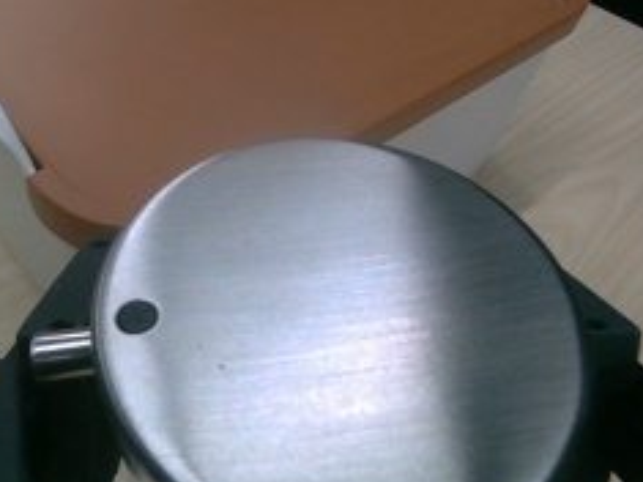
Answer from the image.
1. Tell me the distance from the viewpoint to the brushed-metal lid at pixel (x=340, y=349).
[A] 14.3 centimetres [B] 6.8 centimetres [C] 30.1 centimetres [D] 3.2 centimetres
B
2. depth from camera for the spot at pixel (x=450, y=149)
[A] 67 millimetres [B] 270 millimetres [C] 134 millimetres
B
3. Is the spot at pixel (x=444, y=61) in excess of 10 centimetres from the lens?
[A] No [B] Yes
B
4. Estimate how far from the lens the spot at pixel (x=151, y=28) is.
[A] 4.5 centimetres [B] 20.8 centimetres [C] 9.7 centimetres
B
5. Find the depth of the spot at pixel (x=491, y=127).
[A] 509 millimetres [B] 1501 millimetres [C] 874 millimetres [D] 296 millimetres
D
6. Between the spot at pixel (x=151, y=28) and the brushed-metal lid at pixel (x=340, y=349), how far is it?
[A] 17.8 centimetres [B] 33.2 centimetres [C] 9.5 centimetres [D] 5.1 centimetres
A
